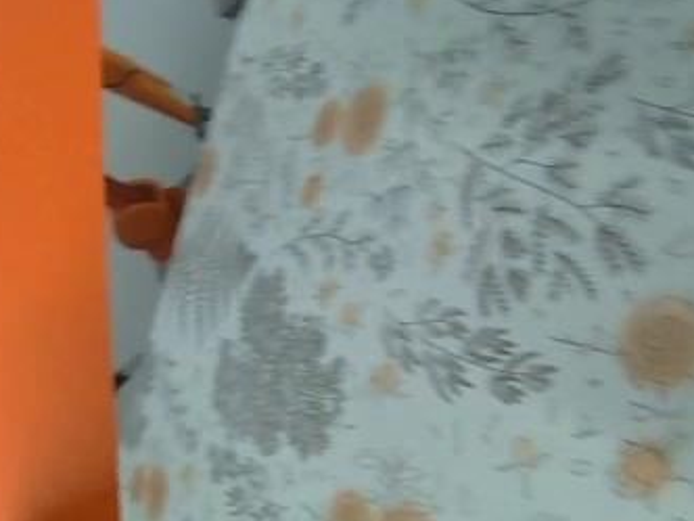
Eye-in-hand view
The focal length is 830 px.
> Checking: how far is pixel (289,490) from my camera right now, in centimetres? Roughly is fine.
42 centimetres
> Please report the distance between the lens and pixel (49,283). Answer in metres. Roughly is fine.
0.09 metres
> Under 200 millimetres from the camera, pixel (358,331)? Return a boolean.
false
